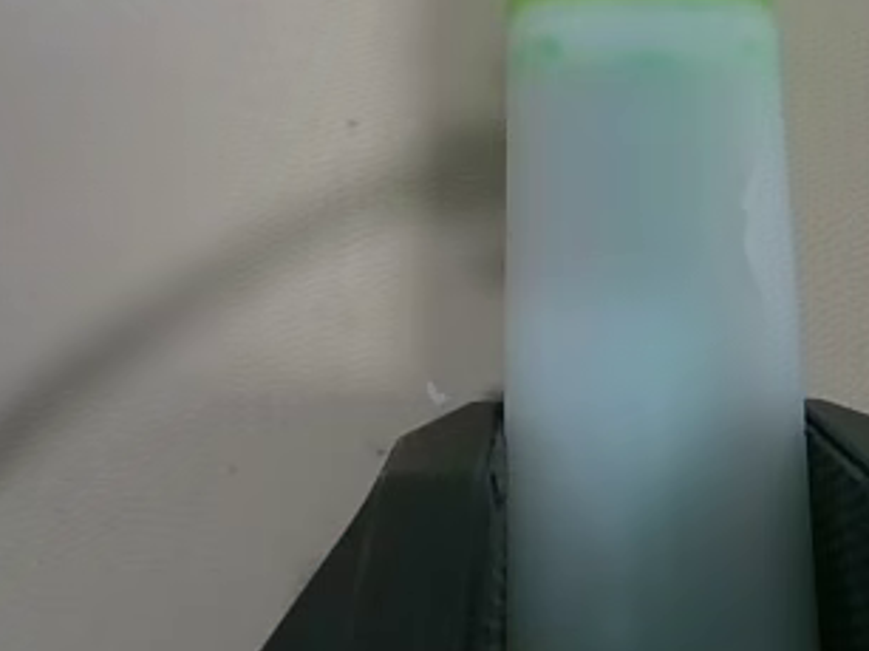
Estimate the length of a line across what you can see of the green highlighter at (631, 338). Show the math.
Physical span ≈ 2.4 cm
Edge pixels: (508, 338), (796, 338)
Span in pixels = 796 - 508 = 288 px
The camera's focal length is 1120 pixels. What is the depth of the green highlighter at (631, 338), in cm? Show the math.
Distance from the camera = focal length · physical span / span in pixels = 1120 · 2.4 / 288 = 9.3 cm
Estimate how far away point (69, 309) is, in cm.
11.1
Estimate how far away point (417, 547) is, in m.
0.071
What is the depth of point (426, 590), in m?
0.069
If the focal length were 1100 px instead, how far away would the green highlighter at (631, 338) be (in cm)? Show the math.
Distance from the camera = focal length · physical span / span in pixels = 1100 · 2.4 / 288 = 9.2 cm
